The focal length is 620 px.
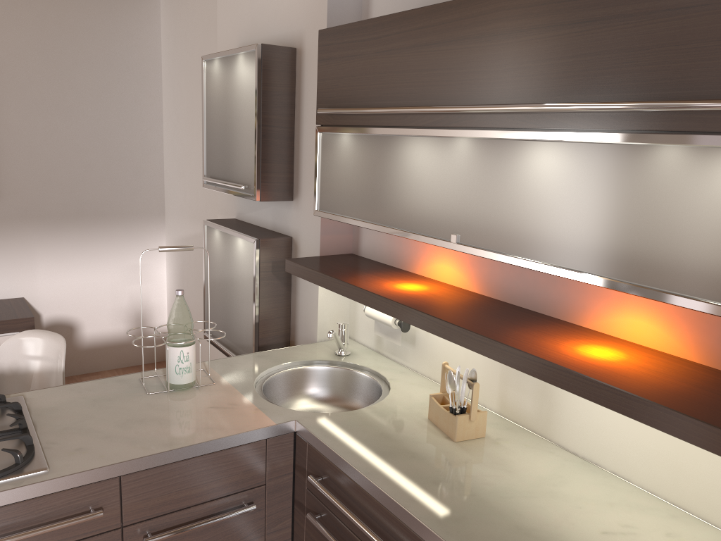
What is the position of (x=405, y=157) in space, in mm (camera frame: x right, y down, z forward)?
(122, -307, 1697)

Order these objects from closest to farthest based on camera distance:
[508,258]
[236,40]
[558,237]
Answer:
1. [558,237]
2. [508,258]
3. [236,40]

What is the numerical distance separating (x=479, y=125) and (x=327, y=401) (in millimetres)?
1235

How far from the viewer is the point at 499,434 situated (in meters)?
1.78

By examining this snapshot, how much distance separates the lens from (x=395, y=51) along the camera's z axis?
1.69 metres

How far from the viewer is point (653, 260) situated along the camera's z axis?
44.6 inches

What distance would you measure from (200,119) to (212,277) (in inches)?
50.1

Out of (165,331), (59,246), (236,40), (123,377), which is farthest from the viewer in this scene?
(165,331)

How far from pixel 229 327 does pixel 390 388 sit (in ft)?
3.41

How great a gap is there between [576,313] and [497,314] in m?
0.20

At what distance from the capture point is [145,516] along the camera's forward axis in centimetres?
161

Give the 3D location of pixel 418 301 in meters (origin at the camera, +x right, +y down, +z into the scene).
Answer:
(0.17, 0.09, 1.82)

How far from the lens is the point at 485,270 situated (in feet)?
6.26

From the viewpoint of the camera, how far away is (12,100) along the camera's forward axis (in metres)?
3.84

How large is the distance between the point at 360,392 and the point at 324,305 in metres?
0.41

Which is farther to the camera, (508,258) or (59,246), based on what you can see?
(59,246)

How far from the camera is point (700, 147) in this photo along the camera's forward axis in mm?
1046

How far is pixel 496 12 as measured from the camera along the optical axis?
138 cm

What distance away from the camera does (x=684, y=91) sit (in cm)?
106

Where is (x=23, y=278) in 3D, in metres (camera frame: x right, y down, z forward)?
(-2.20, 0.05, 4.07)

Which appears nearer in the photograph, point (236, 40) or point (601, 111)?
point (601, 111)

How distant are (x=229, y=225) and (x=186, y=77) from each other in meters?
1.56

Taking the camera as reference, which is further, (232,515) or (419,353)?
(419,353)
